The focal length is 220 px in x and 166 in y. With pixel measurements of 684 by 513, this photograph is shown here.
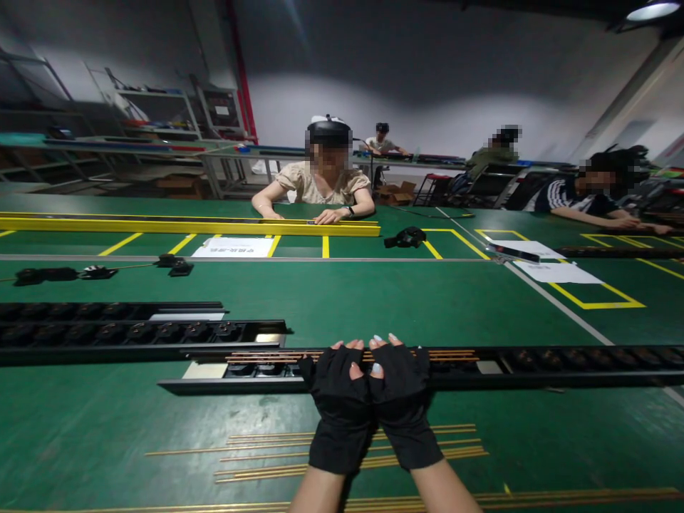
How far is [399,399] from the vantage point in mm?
275

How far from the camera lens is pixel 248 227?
80.0 centimetres

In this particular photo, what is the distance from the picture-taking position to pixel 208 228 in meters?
0.78

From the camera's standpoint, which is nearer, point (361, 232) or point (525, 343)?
point (525, 343)

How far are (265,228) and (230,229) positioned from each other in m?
0.12

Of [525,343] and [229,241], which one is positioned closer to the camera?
[525,343]

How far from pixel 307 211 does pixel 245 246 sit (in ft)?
1.87

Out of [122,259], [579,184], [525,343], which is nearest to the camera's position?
[525,343]

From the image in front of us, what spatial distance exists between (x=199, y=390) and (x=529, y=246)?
3.722 ft

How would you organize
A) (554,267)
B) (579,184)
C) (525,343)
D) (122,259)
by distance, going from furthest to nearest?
(579,184) → (554,267) → (122,259) → (525,343)

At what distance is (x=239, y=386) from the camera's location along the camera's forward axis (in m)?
0.34

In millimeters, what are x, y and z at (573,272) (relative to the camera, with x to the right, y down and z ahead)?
(773, 72, 717)

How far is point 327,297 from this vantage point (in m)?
0.54

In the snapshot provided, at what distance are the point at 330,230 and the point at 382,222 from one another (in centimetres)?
26.3

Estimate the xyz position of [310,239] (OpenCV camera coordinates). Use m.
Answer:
(-0.239, -0.174, 1.675)

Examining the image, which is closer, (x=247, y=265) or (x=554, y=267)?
(x=247, y=265)

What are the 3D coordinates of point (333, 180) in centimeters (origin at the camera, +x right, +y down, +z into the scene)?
(-4.1, -49.7, 109.3)

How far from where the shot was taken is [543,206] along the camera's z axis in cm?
144.8

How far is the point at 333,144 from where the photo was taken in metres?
0.96

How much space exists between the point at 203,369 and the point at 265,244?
487 millimetres

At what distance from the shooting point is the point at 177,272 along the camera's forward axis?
620mm

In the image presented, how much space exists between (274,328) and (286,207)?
0.94m

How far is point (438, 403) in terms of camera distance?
0.34m
